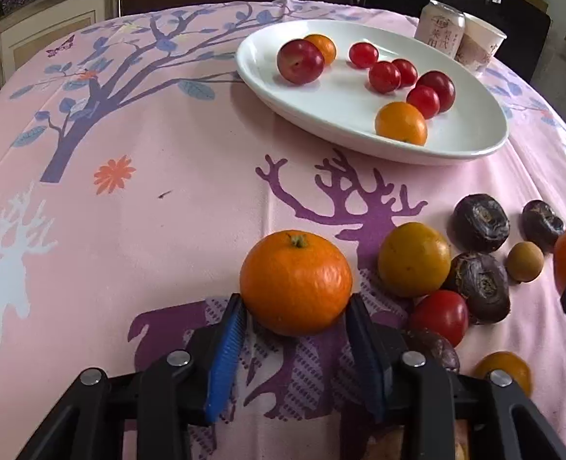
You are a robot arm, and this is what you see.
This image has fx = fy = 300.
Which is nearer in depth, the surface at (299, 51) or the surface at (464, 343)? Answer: the surface at (464, 343)
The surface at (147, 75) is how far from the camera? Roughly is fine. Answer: 25 centimeters
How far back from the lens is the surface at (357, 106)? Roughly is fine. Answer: 23 centimeters
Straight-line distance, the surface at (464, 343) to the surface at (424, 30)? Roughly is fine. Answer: 38 centimeters
